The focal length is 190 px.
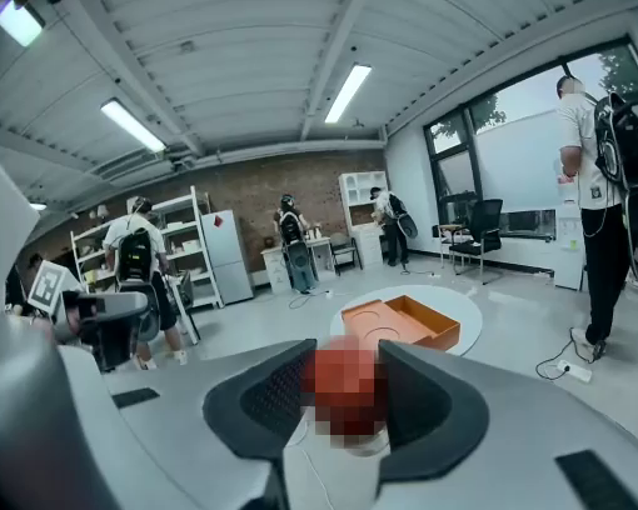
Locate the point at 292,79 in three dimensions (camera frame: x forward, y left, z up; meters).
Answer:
(1.939, 0.429, 2.286)

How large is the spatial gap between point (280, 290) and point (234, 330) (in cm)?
125.5

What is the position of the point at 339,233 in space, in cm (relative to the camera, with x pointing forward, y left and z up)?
(395.3, -43.1, 46.4)

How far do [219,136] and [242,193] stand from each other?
1.163 meters

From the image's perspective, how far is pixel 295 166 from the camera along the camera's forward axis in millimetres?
3762

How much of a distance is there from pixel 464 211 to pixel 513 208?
3.073ft

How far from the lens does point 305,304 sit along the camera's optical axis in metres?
2.586

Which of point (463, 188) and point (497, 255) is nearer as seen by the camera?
point (497, 255)

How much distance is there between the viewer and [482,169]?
2132mm

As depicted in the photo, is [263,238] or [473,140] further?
[263,238]

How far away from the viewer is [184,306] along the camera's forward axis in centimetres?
201.1

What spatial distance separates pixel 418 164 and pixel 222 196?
12.841 feet

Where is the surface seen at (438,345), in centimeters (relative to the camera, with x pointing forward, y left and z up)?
(36.5, -27.3, -21.7)

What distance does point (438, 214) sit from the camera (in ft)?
10.468

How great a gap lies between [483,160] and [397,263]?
237.2 centimetres

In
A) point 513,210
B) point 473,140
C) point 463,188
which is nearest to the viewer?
point 513,210

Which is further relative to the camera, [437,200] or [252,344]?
[437,200]

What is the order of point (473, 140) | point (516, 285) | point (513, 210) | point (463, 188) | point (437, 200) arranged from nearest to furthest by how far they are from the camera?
point (516, 285)
point (513, 210)
point (473, 140)
point (463, 188)
point (437, 200)

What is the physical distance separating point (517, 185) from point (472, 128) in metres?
1.200

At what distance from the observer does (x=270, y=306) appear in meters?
2.774

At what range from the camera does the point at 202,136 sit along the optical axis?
2861 millimetres

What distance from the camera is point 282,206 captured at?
2.983 m

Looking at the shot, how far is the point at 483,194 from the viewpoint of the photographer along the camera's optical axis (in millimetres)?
2231
